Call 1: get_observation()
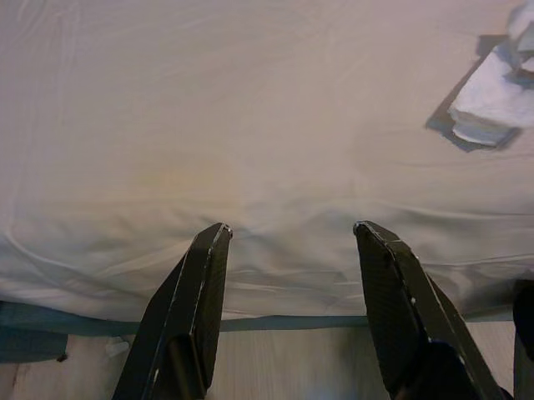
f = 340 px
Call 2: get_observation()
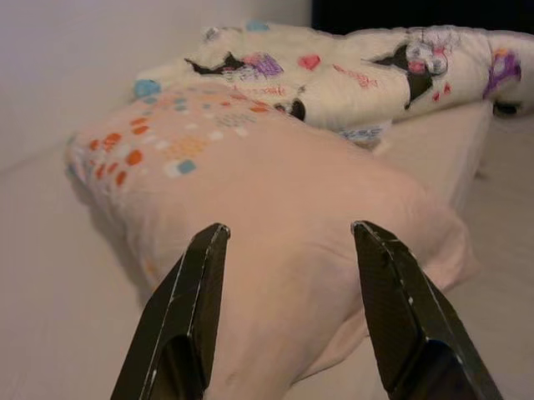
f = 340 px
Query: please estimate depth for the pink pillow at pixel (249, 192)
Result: It's roughly 39.9 centimetres from the lens.
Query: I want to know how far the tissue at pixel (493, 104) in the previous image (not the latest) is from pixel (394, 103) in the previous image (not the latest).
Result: That's roughly 5.8 centimetres.
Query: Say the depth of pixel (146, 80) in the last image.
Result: It's roughly 91.3 centimetres from the lens.
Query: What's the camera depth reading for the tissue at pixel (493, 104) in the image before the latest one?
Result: The camera is 20.9 centimetres from the tissue at pixel (493, 104) in the image before the latest one.
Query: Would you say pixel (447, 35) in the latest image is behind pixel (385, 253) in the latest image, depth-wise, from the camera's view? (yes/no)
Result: yes
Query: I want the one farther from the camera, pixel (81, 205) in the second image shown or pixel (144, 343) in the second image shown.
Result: I think pixel (81, 205) in the second image shown.
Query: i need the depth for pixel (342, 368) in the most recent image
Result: Around 40.1 centimetres.
